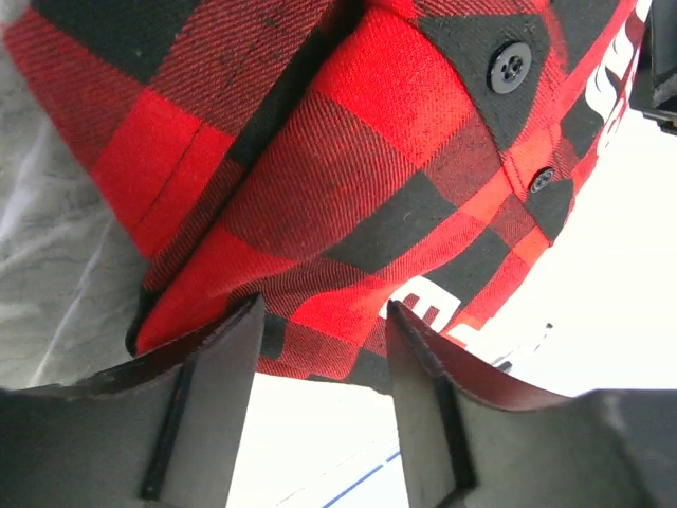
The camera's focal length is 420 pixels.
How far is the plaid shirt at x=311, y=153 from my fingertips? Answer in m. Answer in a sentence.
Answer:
I'd put it at 0.071 meters.
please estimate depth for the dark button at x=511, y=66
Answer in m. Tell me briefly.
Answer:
Maybe 0.101 meters.
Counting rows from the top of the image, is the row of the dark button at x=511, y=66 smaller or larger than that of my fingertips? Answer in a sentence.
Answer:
The row number is smaller for the dark button at x=511, y=66.
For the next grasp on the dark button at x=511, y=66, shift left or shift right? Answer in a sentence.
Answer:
That's right.
